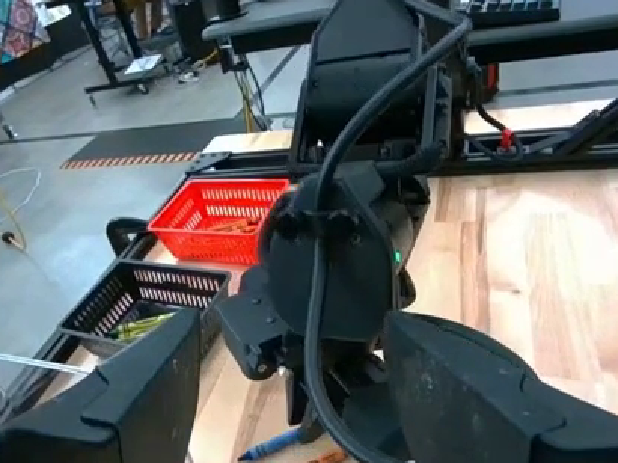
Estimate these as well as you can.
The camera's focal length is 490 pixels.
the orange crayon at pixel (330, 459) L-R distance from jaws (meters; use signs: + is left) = -0.049
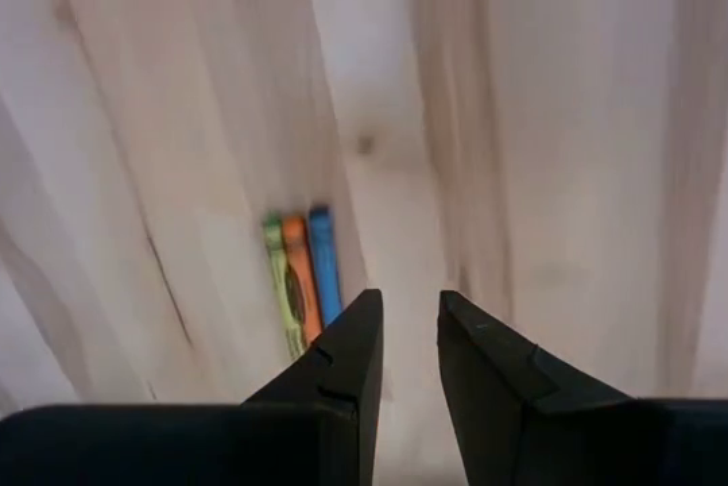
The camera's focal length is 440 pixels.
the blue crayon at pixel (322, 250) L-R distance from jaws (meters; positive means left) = 0.031
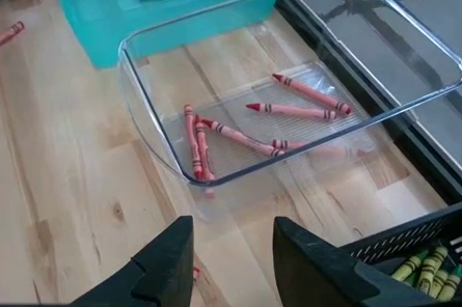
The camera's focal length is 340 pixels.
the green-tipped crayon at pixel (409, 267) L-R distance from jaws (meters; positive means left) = -0.153
